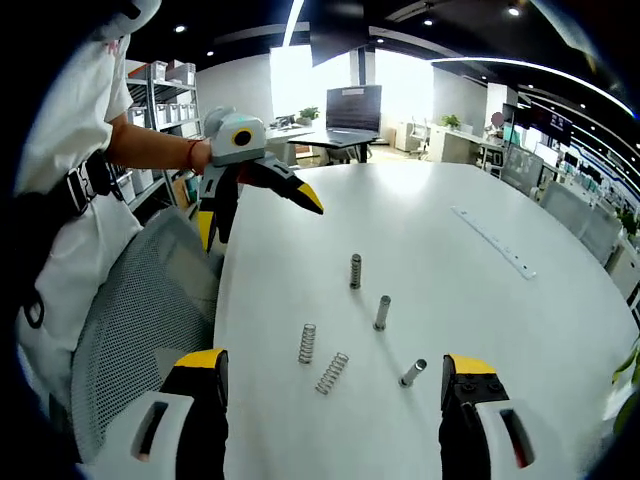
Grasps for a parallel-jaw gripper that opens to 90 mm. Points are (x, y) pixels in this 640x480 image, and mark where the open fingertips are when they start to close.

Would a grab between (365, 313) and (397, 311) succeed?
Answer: Yes

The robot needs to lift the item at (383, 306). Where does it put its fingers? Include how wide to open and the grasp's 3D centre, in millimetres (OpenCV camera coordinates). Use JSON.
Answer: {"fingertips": [[375, 299], [392, 328]], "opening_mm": 46, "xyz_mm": [66, 70, 248]}

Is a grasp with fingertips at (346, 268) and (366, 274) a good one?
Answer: Yes

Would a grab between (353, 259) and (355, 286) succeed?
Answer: Yes

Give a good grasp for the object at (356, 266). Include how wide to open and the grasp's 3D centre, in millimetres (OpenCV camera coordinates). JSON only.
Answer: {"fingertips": [[346, 260], [365, 285]], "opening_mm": 57, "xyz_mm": [36, 24, 304]}

